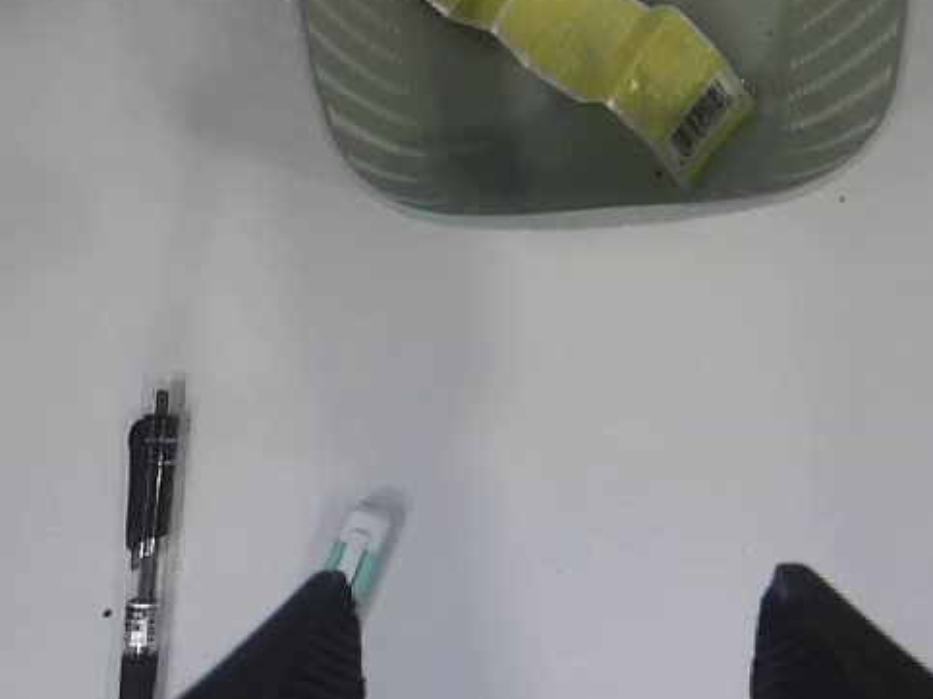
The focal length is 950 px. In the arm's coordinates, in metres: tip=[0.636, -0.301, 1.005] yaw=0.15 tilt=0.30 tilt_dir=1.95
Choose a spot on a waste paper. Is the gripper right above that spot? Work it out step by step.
Waste paper: at (576, 35)
Where the gripper would land: (580, 389)
Gap right in the image ≈ -0.001 m
Gap up in the image ≈ 0.119 m
Image right, in the arm's axes = (cos(yaw), sin(yaw)) = (cos(0.15), sin(0.15)) = (0.989, 0.149)
Image up, in the arm's axes = (-sin(yaw), cos(yaw)) = (-0.149, 0.989)
Move = gap right * image right + gap up * image up = -0.001 * (0.989, 0.149) + 0.119 * (-0.149, 0.989) = (-0.019, 0.118) m
Goal = tip + move = (0.636, -0.301) + (-0.019, 0.118) = (0.617, -0.183) m
Distance to move = sqrt((-0.019)^2 + 0.118^2) = 0.120 m
Lined up (within 0.02 m)? 0.120 >= 0.02, so no
